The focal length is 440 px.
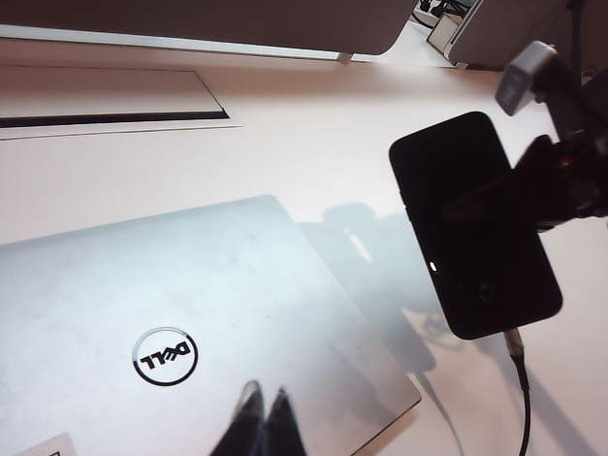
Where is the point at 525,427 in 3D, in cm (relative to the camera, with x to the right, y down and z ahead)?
(19.0, 17.1, 37.6)

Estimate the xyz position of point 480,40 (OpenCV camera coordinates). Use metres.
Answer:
(0.383, -0.408, 0.958)

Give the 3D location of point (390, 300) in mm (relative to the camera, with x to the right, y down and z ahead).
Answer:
(84, 70, 426)

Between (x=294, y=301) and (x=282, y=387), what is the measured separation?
0.074 metres

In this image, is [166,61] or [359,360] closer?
[359,360]

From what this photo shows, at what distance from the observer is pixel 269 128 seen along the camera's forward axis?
1.796 ft

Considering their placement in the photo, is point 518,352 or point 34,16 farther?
point 34,16

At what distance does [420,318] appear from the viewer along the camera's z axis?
1.391ft

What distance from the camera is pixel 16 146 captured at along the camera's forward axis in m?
0.376

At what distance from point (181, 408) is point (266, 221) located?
0.605 ft

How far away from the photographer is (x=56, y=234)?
31.2 centimetres

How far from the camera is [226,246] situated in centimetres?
36.6

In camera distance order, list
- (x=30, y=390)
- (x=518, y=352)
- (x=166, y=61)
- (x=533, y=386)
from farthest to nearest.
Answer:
(x=166, y=61), (x=533, y=386), (x=518, y=352), (x=30, y=390)

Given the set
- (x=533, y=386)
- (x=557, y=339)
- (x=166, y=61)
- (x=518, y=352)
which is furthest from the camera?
(x=166, y=61)

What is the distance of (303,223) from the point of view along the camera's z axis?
0.452 meters

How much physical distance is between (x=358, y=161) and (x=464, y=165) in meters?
0.251

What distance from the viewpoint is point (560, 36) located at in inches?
42.44

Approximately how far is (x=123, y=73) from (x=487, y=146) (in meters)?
0.399

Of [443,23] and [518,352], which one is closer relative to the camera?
[518,352]

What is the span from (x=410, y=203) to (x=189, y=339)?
0.191 meters

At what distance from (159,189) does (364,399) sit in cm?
25.2

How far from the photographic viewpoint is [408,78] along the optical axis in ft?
2.841

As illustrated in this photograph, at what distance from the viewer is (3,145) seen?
0.371 m
